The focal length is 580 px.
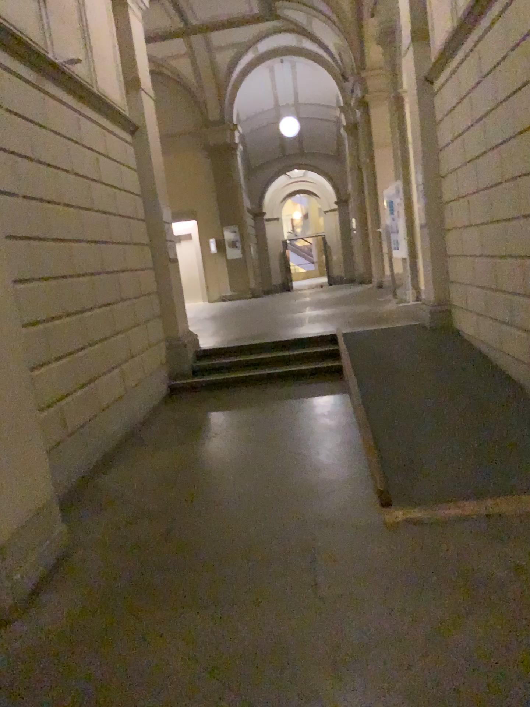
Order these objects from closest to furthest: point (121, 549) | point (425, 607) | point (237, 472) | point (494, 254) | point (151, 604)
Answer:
point (425, 607)
point (151, 604)
point (121, 549)
point (237, 472)
point (494, 254)

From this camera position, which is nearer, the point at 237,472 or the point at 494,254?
the point at 237,472

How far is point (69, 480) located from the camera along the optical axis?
154 inches

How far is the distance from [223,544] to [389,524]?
84 cm

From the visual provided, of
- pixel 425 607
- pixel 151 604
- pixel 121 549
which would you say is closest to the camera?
pixel 425 607

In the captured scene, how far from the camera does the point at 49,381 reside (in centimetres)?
395

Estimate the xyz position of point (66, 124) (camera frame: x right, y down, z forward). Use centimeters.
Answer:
(-157, -176, 464)

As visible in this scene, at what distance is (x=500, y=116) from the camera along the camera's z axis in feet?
14.1

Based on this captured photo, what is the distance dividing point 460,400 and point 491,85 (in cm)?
238

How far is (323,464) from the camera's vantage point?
390cm

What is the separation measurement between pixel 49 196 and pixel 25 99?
65 cm

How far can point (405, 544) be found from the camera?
275 cm

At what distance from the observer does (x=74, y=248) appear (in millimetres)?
4570

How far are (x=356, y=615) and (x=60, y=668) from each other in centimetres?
113

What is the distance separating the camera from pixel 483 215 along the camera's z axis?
15.9 feet

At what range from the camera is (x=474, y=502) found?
9.94ft

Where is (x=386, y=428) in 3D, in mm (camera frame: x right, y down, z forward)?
(861, 578, 4105)

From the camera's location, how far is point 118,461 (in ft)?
14.8

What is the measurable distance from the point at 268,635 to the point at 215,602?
0.34m

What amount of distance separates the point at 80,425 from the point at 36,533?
1.57m

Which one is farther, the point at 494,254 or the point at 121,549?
the point at 494,254

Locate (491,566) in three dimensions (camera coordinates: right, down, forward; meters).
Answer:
(0.96, 0.93, 2.48)
